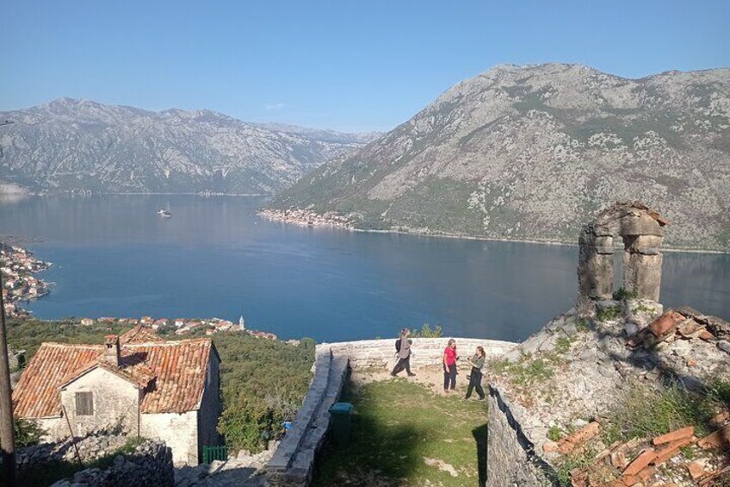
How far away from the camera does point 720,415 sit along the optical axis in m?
4.91

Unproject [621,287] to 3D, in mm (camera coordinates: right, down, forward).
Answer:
(4516, 774, 9367)

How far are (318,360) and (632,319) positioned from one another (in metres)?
7.32

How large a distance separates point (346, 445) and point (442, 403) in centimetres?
322

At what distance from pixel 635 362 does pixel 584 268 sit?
3.04 metres

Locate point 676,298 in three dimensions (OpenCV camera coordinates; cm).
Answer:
(3995, 707, 6819)

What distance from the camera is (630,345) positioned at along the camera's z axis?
6965 mm

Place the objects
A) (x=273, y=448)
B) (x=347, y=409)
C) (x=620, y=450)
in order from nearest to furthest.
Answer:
(x=620, y=450), (x=347, y=409), (x=273, y=448)

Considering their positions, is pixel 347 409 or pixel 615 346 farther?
pixel 347 409

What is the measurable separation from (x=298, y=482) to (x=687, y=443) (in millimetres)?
4896

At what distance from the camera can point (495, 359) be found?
8.66 m

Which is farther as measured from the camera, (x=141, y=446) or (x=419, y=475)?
(x=141, y=446)

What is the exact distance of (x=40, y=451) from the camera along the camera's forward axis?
9.84 metres

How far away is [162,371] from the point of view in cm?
1717

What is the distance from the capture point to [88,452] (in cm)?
1008

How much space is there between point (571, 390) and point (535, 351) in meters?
1.35

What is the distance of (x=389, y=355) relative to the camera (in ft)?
46.9

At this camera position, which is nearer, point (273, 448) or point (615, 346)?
point (615, 346)

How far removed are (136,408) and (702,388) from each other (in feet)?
48.7

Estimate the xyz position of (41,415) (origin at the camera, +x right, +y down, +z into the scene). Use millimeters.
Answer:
(-9494, 5057, 15602)

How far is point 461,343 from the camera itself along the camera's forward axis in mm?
15008

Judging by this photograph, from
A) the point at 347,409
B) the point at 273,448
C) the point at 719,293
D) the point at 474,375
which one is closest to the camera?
the point at 347,409

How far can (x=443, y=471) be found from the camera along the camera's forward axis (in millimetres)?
8805
